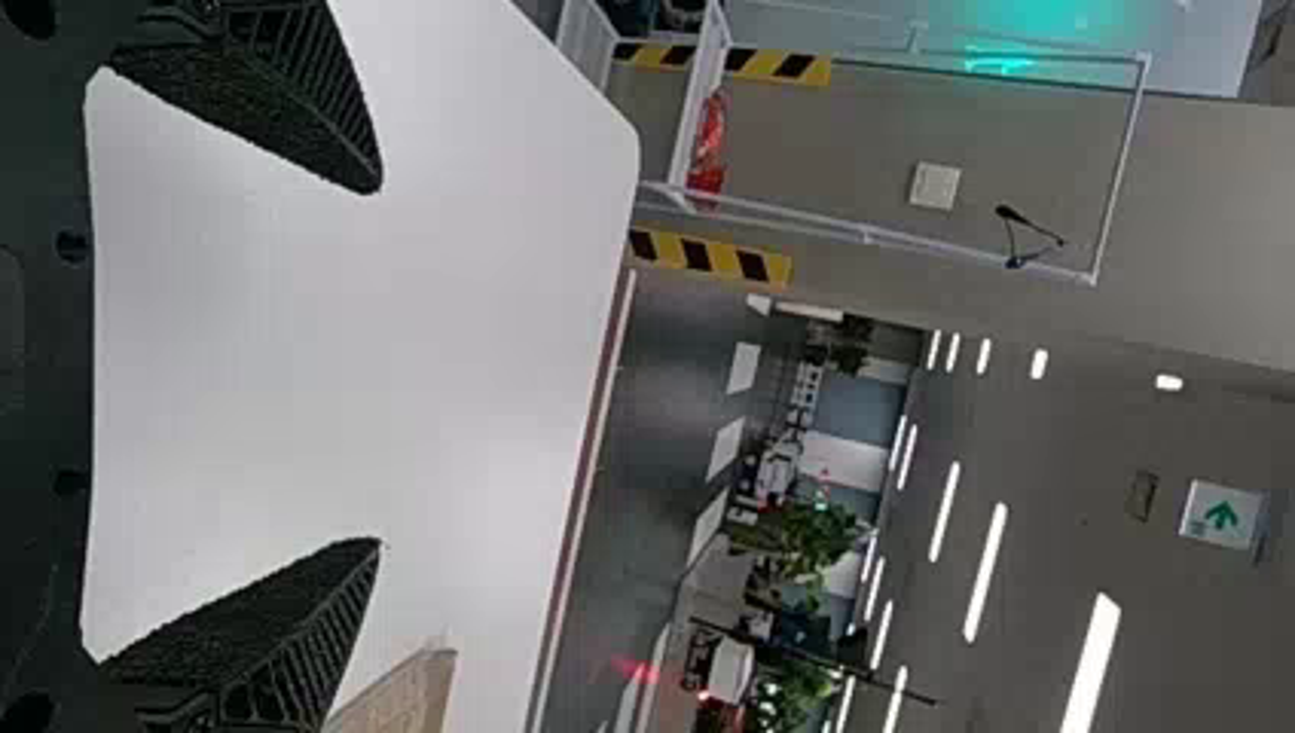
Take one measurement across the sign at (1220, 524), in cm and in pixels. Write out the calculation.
True span ≈ 22.5 cm
Opposite edges: (1217, 545), (1228, 488)
Apparent span = sqrt((1228 - 1217)^2 + (545 - 488)^2) = 58 px
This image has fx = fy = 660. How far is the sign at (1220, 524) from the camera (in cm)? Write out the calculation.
Distance = focal length * true span / apparent span = 660 * 22.5 / 58 = 256.0 cm
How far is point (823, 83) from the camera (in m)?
2.065
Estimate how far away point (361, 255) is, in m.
0.294
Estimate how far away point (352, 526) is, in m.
0.330
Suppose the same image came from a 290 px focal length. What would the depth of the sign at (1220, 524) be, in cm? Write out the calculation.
Distance = focal length * true span / apparent span = 290 * 22.5 / 58 = 112.5 cm
